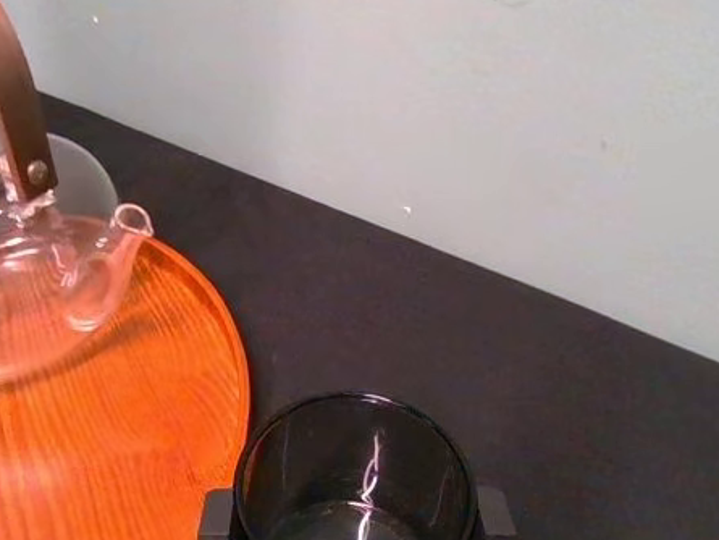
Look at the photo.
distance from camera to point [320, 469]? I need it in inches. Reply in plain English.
The estimated depth of point [320, 469] from the camera is 7.7 inches.
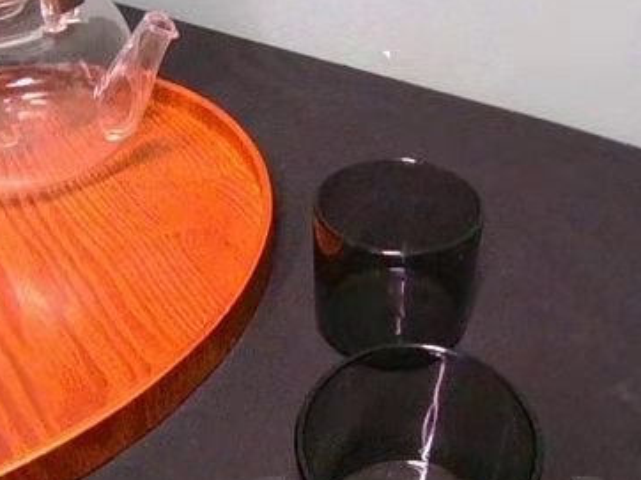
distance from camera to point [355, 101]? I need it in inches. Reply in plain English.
The estimated depth of point [355, 101] from the camera is 18.1 inches.
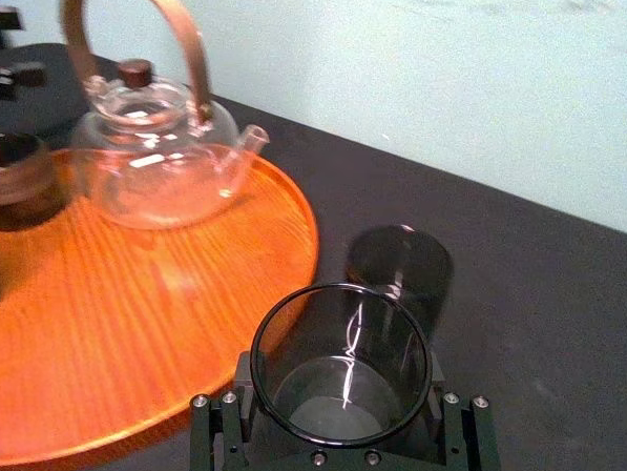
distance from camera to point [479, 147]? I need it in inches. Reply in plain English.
The estimated depth of point [479, 147] from the camera is 16.2 inches.
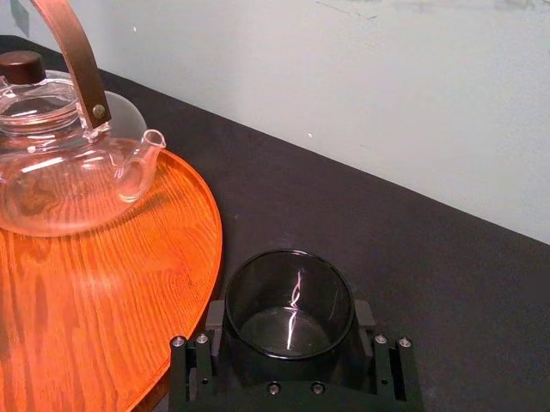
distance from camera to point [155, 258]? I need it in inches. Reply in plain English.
The estimated depth of point [155, 258] from the camera is 10.1 inches.
